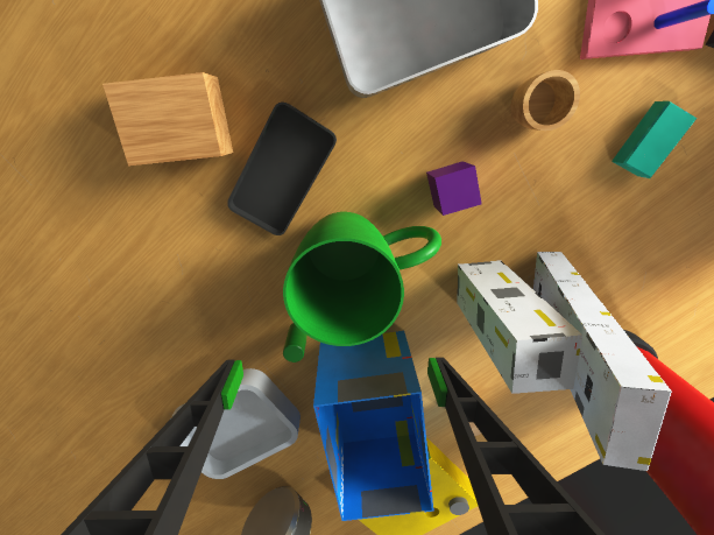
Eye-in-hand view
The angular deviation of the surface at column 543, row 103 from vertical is 90 degrees.
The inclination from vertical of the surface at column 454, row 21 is 90 degrees.
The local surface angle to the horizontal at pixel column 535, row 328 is 90 degrees.
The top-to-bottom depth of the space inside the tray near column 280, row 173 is 1 centimeter.
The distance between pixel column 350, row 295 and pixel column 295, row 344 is 7 centimeters.
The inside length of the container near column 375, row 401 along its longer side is 14 centimeters.
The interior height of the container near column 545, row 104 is 2 centimeters.
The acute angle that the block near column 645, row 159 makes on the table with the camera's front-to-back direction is 30 degrees.
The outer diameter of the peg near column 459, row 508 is 2 centimeters.
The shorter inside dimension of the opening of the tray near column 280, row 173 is 5 centimeters.
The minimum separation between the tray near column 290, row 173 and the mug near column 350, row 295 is 2 centimeters.
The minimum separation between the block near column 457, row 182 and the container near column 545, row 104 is 5 centimeters.
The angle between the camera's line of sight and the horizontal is 67 degrees.
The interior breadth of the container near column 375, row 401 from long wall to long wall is 9 centimeters.
